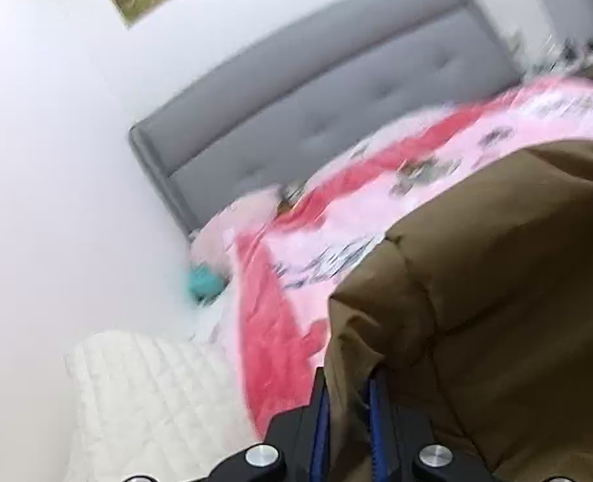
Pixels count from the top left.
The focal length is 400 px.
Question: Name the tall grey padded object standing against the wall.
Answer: A bed headboard

Question: Given the spot at (32, 337) and the white quilted cover at (146, 401), return the one closer to the camera.
Answer: white quilted cover at (146, 401)

Question: Compute the norm of the vector from the white quilted cover at (146, 401) to the grey button-tufted upholstered headboard at (322, 107). Measure in centimeters. Number only.
Answer: 131.2

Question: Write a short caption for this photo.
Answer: Gripper holding brown fabric near a bed

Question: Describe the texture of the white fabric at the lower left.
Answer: It has a quilted texture with stitched lines across it.

